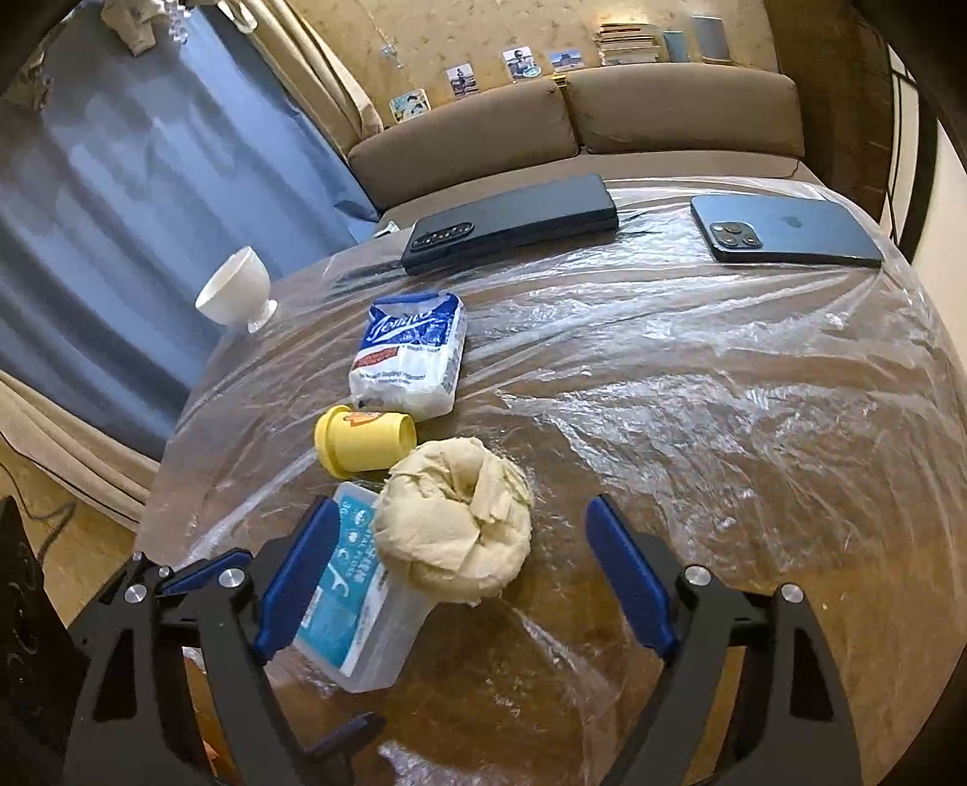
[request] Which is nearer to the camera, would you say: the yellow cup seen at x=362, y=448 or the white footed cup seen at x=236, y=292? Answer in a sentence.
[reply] Checking the yellow cup seen at x=362, y=448 against the white footed cup seen at x=236, y=292, the one with less depth is the yellow cup.
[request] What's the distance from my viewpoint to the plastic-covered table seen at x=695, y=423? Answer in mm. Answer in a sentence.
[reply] Relative to the camera, the plastic-covered table seen at x=695, y=423 sits at a depth of 126 mm.
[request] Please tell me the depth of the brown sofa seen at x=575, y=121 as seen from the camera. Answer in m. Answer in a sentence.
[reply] In camera coordinates, the brown sofa seen at x=575, y=121 has a depth of 1.01 m.
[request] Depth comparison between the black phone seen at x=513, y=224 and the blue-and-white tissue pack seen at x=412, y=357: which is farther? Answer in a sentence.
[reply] Measured from the camera, the farther of the black phone seen at x=513, y=224 and the blue-and-white tissue pack seen at x=412, y=357 is the black phone.
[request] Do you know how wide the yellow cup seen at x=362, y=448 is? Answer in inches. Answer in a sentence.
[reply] The physical width of the yellow cup seen at x=362, y=448 comes out to 1 in.
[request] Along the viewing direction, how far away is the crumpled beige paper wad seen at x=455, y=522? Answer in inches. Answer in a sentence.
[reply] From the lens, the crumpled beige paper wad seen at x=455, y=522 is about 4 in away.
